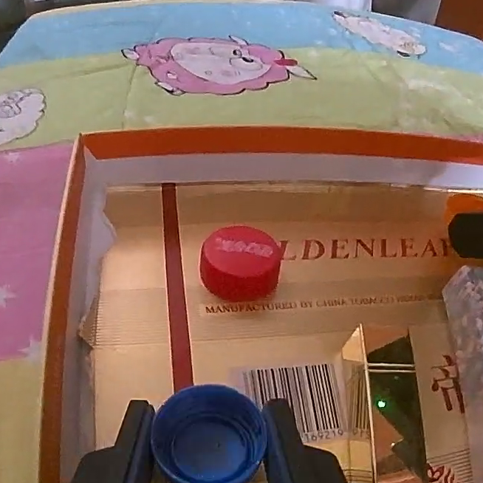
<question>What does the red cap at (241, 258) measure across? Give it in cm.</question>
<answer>2.9 cm</answer>
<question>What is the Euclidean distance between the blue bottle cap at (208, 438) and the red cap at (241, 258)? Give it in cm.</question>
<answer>6.9 cm</answer>
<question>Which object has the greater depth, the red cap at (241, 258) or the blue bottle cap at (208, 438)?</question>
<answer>the red cap</answer>
